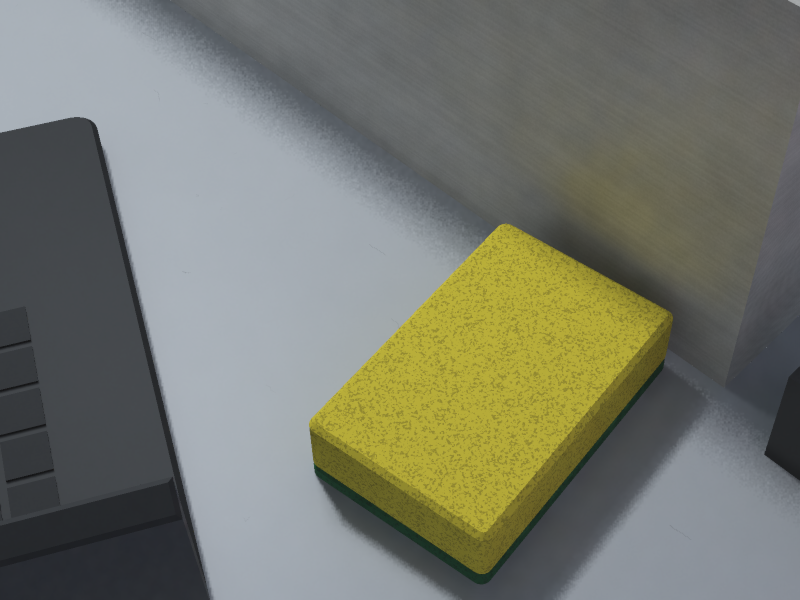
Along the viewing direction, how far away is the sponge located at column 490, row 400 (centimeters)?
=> Its depth is about 48.6 centimetres.
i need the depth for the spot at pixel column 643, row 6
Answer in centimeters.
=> The depth is 44.0 centimetres.
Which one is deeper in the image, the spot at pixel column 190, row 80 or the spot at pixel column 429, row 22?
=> The spot at pixel column 190, row 80.
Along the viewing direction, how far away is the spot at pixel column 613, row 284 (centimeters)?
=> The camera is 51.6 centimetres from the spot at pixel column 613, row 284.
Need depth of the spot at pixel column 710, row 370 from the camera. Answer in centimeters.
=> About 52.5 centimetres.
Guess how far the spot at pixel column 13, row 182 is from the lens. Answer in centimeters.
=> Maybe 57.9 centimetres.
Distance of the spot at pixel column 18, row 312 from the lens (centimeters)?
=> I'd say 53.6 centimetres.
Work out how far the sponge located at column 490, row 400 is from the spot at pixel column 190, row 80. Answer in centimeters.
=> The distance is about 22.7 centimetres.
